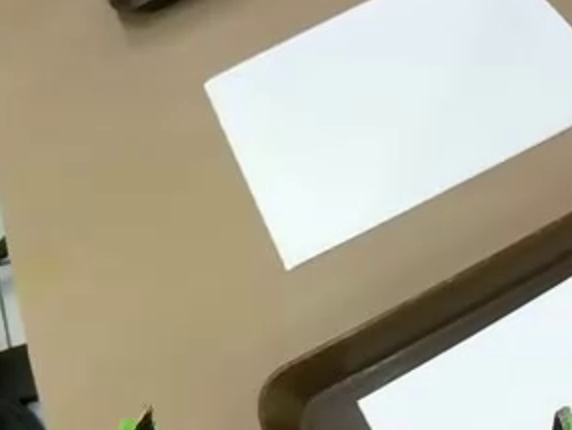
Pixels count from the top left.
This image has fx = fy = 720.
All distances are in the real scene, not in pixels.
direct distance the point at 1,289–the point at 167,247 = 12.8 in
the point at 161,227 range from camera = 22.8 in
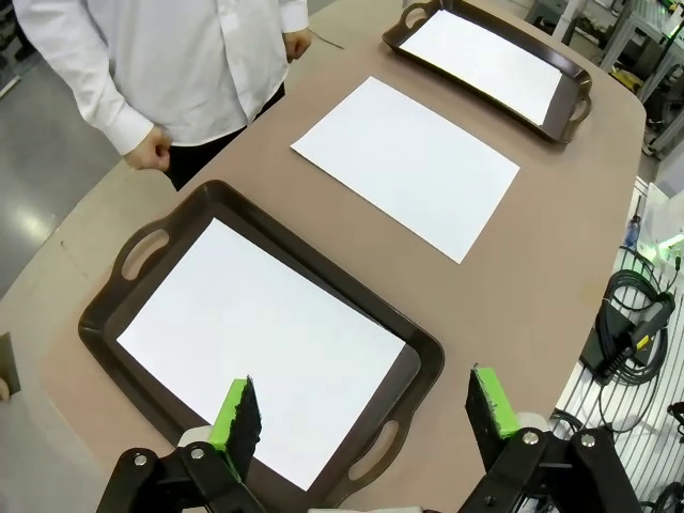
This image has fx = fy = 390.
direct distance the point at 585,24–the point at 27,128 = 158.8 in
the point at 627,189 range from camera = 22.6 in
